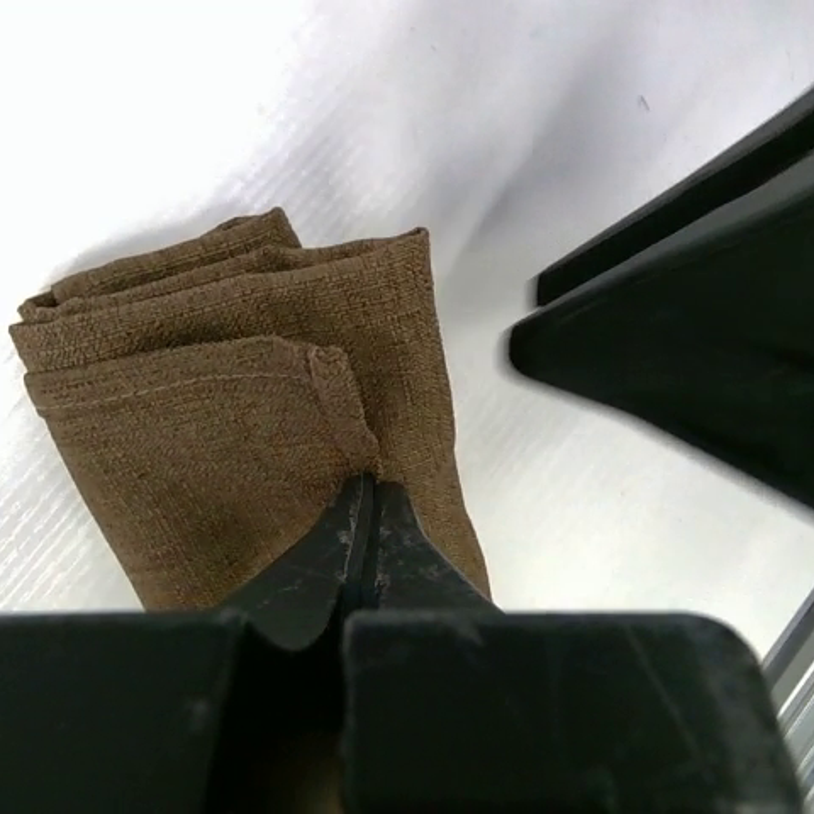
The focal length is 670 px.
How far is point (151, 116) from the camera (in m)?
0.155
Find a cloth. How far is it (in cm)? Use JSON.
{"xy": [229, 372], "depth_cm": 14.7}
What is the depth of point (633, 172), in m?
0.216
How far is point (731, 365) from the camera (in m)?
0.121
